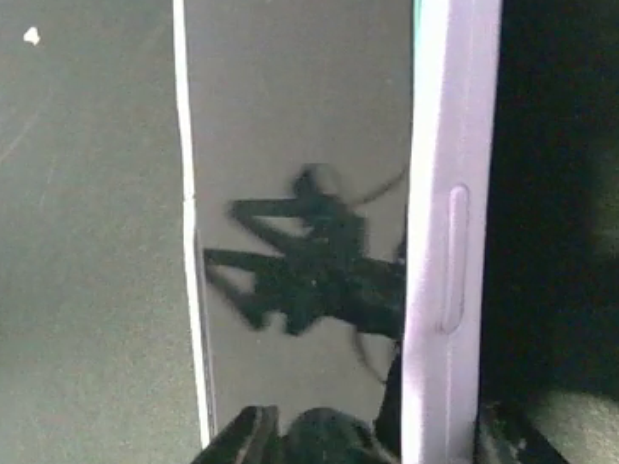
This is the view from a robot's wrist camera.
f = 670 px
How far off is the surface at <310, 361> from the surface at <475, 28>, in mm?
Roughly 59 mm

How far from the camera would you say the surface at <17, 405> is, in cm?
Roughly 24.0 cm

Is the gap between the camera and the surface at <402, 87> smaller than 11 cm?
Yes

